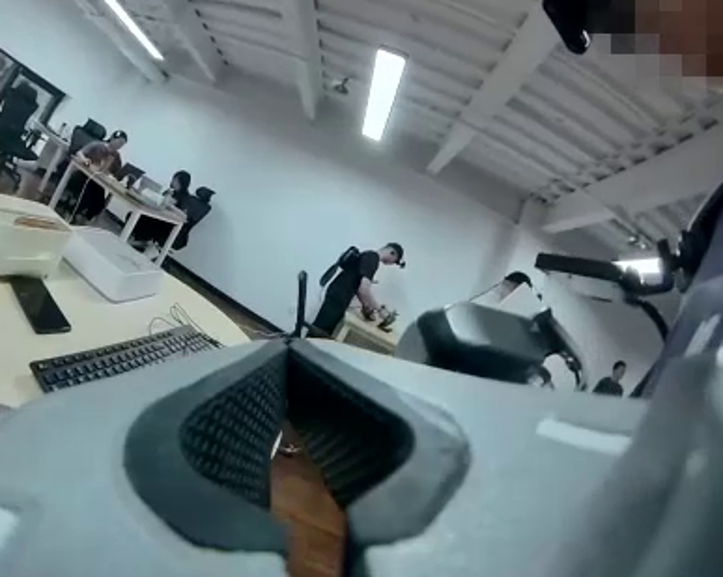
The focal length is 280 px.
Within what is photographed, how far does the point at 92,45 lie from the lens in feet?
6.12

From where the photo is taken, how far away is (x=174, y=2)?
1.53 meters

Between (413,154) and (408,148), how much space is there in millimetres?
100

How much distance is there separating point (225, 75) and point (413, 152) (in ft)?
9.74

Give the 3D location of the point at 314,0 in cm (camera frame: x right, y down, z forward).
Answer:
(-24.5, -233.4, 154.3)

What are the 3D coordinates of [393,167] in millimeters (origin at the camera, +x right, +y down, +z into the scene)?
(436, -1450, 3289)

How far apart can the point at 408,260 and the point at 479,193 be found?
124.3cm

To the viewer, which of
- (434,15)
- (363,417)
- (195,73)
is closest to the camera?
(363,417)

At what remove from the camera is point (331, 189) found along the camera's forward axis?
325.0cm

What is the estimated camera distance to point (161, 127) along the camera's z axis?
9.704 ft

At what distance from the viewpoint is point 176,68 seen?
110.18 inches

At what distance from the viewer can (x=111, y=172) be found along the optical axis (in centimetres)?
201.2

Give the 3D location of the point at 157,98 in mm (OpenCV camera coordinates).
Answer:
(-3060, -2817, 2897)

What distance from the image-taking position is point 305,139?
3.17 m

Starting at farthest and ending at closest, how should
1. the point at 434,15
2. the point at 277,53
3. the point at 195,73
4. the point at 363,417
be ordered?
the point at 195,73 > the point at 277,53 > the point at 434,15 > the point at 363,417

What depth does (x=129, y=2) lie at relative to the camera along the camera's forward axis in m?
1.58

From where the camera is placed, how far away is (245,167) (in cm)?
313.4

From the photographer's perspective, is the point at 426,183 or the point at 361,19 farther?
the point at 426,183

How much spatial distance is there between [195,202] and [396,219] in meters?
2.40

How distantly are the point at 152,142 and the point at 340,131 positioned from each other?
9.238 ft

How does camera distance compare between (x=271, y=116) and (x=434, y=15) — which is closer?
(x=434, y=15)

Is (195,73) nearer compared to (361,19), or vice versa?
(361,19)

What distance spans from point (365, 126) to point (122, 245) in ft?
7.44
